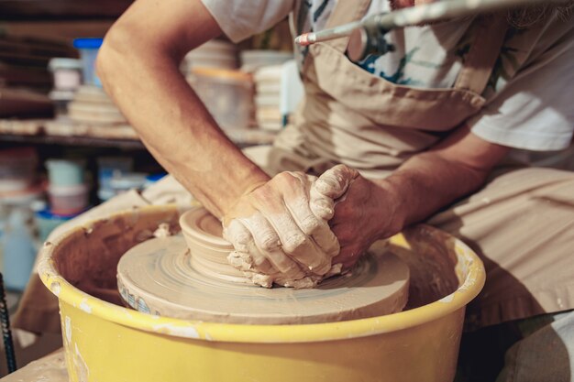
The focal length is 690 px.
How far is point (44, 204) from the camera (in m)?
1.70
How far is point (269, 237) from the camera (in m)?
0.63
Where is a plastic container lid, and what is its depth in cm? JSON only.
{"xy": [222, 74], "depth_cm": 151.8}
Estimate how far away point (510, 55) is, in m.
0.83
